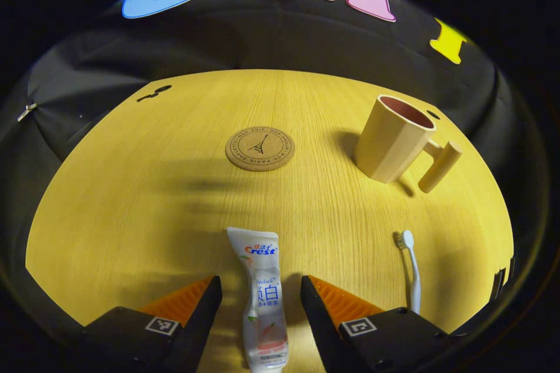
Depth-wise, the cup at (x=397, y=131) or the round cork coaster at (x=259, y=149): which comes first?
the cup
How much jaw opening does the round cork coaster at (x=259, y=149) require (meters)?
approx. 0.090m
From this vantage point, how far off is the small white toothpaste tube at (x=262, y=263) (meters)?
approx. 0.134m
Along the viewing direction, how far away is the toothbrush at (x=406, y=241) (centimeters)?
approx. 15.1cm
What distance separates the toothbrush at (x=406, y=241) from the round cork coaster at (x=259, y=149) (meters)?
approx. 0.214m
